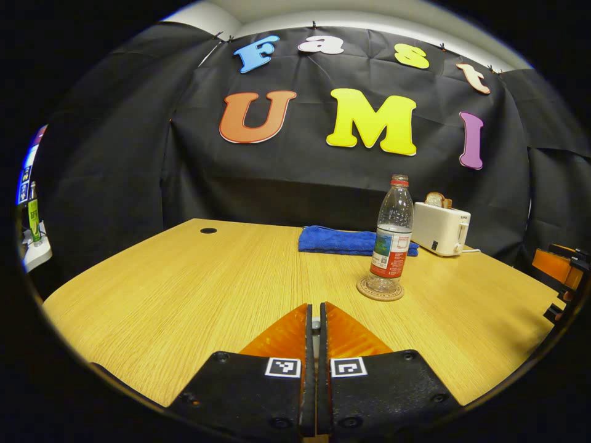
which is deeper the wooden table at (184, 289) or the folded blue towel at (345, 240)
folded blue towel
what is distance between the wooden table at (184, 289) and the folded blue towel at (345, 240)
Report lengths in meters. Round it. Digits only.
0.38
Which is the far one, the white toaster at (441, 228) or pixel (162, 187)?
pixel (162, 187)
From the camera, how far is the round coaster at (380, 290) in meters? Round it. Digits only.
0.28
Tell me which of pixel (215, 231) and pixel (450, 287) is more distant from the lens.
pixel (215, 231)
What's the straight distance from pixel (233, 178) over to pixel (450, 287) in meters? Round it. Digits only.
0.71
